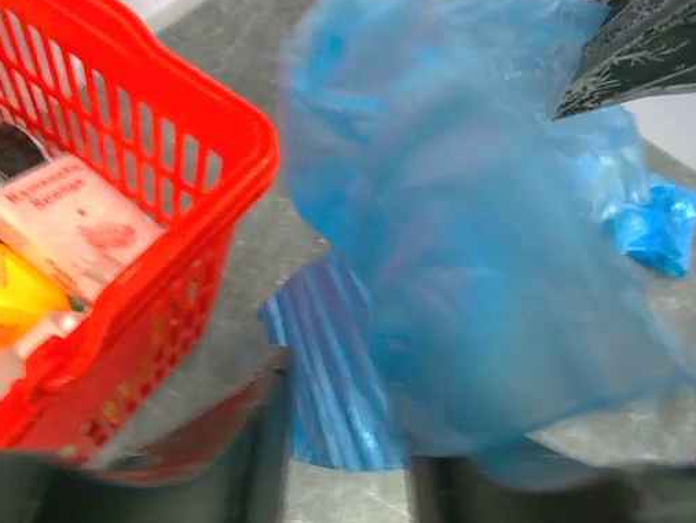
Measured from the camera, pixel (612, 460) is 47.4 centimeters away.
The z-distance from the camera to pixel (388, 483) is 42.6 centimeters.
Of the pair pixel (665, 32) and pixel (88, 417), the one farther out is pixel (88, 417).
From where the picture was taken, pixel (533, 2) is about 12.3 centimeters away.
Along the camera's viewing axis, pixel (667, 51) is 12.0 centimeters out.
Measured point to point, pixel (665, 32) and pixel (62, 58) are 30.5 centimeters apart.
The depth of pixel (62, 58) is 30.7 centimeters.
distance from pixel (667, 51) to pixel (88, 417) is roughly 31.8 centimeters
